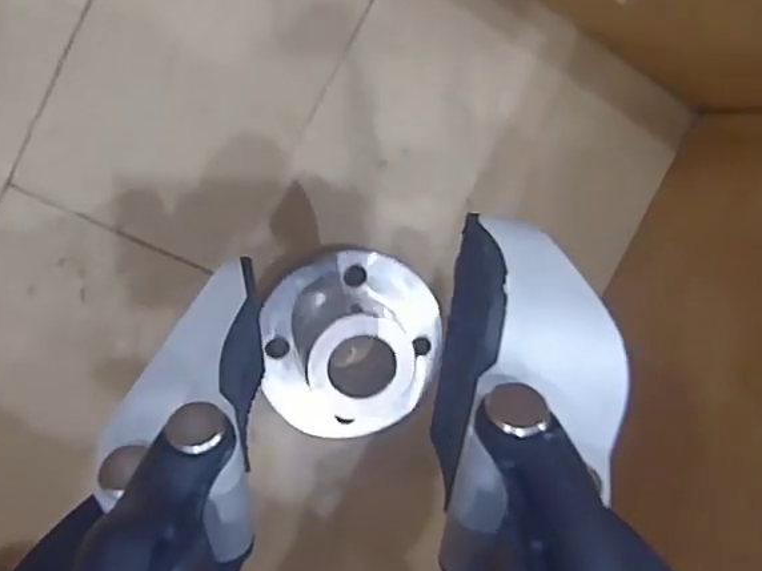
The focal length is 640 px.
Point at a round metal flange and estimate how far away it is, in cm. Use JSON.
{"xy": [351, 333], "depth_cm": 17.0}
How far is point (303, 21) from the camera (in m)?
0.17
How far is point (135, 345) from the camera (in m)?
0.18
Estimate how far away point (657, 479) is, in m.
0.16
